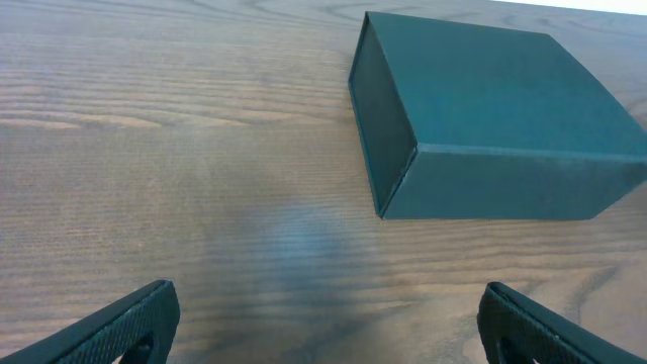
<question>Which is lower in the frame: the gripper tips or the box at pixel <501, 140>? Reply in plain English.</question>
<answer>The gripper tips are lower in the frame.</answer>
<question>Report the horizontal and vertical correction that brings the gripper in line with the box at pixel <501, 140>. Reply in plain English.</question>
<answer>The gripper is lined up with the box at pixel <501, 140> once it moves 116 mm to the right and 2 mm up.</answer>
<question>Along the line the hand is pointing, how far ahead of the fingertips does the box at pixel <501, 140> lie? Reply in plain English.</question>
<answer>To be level with the box at pixel <501, 140>, the gripper must still advance 135 mm.</answer>
